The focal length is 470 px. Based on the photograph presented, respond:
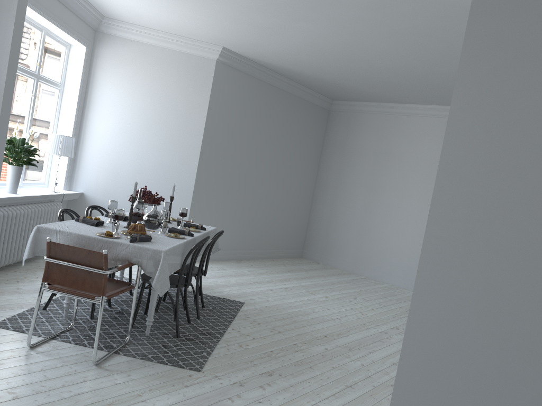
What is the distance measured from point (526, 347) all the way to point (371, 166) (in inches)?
305

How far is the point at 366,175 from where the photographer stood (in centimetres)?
922

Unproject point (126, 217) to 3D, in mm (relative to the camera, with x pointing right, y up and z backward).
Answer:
(-1469, -143, -4781)

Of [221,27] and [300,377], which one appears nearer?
[300,377]

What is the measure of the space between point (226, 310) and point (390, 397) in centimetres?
210

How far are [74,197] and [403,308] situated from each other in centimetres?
504

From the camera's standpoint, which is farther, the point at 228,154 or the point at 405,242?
the point at 405,242

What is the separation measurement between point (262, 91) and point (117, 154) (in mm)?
2697

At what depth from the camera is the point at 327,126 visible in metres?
9.84

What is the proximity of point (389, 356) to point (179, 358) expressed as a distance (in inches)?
85.4

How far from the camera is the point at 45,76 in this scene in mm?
6092

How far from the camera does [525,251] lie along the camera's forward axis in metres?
1.63

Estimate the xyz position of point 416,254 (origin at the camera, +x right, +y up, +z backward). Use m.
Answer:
(2.64, -0.93, -8.50)

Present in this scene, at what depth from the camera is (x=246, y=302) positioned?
5.69m

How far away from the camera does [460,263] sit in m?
1.76

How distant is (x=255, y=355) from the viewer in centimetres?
406

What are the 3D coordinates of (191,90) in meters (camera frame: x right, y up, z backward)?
(-1.21, 1.71, -7.11)

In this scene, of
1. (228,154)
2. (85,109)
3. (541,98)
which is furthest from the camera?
(228,154)

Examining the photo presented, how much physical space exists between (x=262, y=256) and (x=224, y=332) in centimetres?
444

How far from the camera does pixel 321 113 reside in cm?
963

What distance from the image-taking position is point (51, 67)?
624cm

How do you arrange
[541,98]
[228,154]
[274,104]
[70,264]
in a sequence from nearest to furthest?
[541,98], [70,264], [228,154], [274,104]

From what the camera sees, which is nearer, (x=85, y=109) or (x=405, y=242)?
(x=85, y=109)
